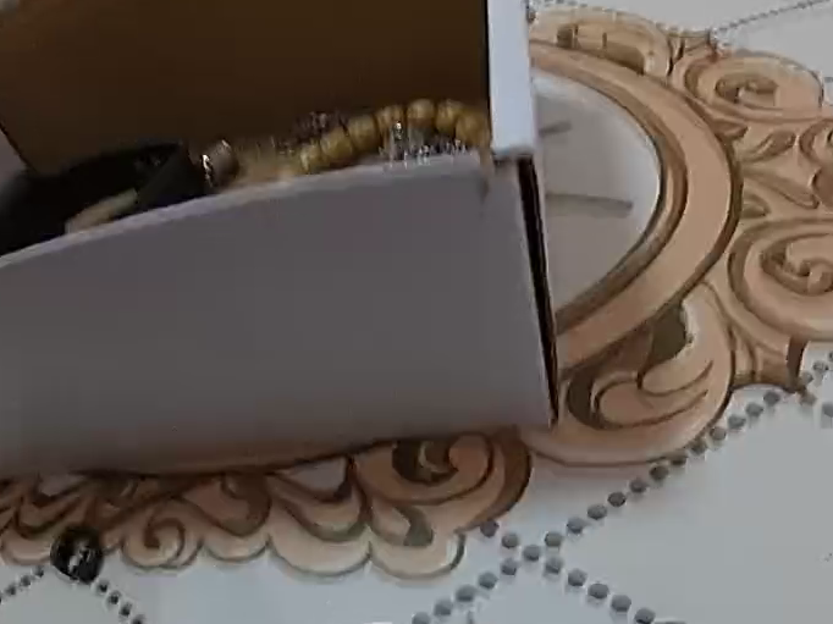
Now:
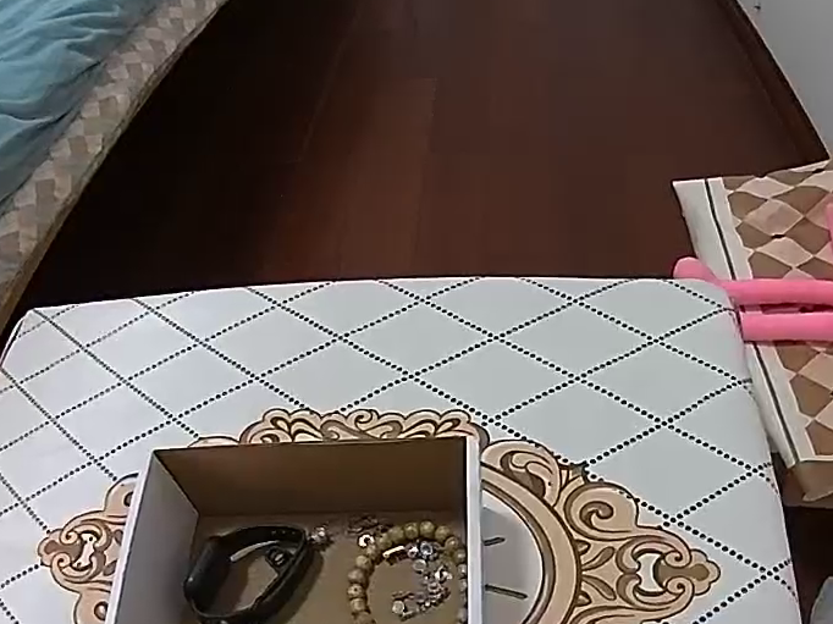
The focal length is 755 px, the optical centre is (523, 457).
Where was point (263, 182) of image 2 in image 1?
hidden
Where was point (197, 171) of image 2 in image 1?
hidden
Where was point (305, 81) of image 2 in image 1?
out of view
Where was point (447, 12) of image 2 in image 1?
out of view
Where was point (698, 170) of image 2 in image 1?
out of view
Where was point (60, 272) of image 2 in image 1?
hidden
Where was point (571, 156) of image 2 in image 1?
out of view
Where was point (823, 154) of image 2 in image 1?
out of view
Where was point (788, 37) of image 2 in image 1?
out of view
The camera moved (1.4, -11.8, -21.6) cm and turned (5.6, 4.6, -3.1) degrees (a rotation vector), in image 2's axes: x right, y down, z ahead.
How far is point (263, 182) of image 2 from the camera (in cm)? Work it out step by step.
Match in image 1: hidden, so can't triangulate
Depth by eye: about 132.5 cm
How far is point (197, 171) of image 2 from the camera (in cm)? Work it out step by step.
Match in image 1: hidden, so can't triangulate
Depth by eye: about 135.6 cm
